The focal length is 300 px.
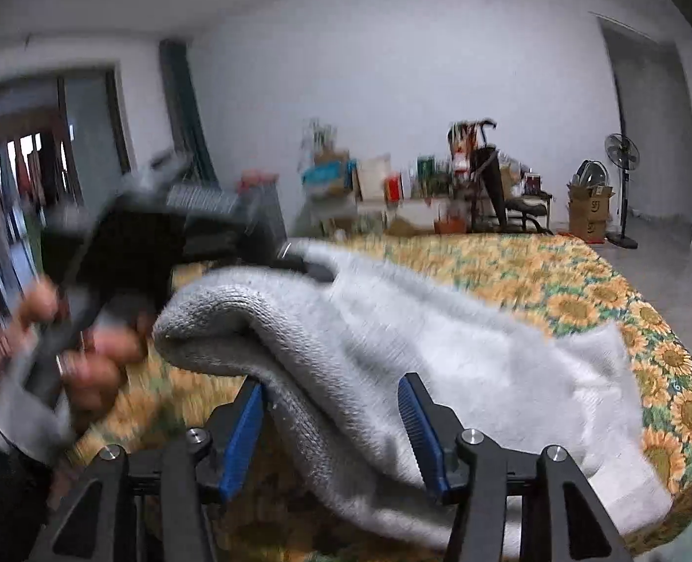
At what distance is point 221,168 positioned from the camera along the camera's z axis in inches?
109.00

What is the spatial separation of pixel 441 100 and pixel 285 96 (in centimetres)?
132.3

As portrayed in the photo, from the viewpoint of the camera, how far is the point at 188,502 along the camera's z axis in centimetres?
4.5

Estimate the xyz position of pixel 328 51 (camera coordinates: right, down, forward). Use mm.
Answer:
(-120, -1952, 2026)

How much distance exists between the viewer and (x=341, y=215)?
7.439 ft

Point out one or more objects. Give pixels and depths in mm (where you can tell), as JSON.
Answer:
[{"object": "standing fan", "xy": [623, 150]}, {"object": "bedspread", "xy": [549, 273], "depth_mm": 372}, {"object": "chair", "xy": [500, 190], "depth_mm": 1676}]

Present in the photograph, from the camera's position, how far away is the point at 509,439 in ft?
0.48

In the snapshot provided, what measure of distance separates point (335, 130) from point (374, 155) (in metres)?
0.40

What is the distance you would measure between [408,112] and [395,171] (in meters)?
0.52

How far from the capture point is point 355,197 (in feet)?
7.38

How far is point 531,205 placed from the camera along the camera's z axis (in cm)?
171.8

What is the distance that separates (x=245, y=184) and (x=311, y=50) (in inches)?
56.87

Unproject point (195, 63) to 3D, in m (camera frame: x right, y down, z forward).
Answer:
(-1.508, -2.296, 2.258)

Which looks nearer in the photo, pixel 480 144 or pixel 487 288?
pixel 487 288

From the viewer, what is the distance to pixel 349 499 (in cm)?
10.7

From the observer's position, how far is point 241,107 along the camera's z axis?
2421 mm

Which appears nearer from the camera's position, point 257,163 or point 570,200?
point 570,200
